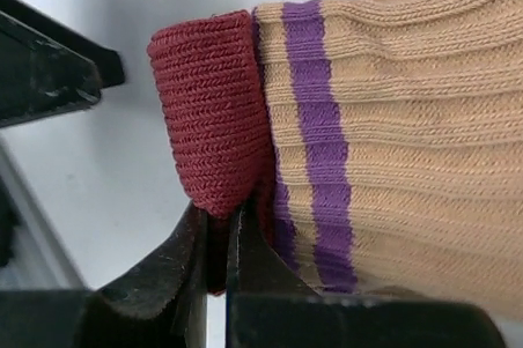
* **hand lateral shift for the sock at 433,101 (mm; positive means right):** 48
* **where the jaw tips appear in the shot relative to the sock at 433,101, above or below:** below
